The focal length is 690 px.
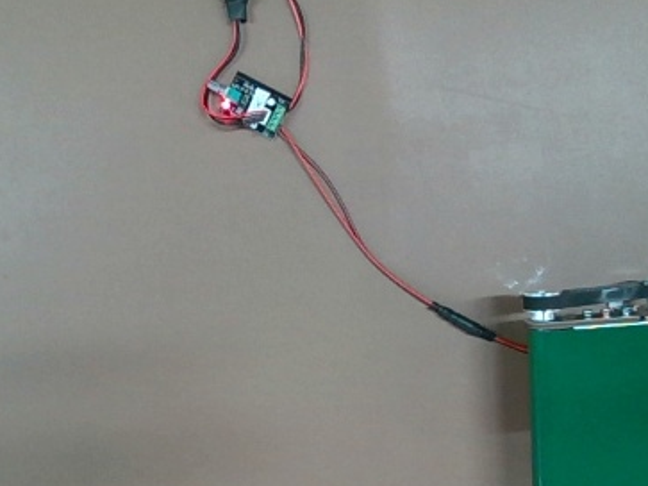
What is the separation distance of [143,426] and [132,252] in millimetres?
149

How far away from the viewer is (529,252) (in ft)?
1.898

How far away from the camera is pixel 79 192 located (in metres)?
0.569

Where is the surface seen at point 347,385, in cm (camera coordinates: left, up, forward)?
(-1.9, -12.1, 58.0)

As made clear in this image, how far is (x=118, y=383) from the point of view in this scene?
0.576m

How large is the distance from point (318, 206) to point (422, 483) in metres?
0.254

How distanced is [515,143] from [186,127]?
26.6cm

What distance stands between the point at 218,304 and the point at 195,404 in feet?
0.291

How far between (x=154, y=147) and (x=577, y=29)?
0.350 meters

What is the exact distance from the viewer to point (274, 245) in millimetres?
574

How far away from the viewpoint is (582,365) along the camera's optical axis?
0.515 m

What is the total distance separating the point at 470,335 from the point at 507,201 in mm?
114

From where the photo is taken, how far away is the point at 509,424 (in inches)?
22.98

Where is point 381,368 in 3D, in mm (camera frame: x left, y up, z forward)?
(-48, -107, 580)

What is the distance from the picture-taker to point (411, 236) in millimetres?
576

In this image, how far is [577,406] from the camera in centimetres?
51.6

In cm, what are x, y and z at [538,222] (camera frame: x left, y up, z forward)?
(-17.5, 1.6, 57.7)

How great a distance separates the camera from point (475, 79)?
0.572 metres
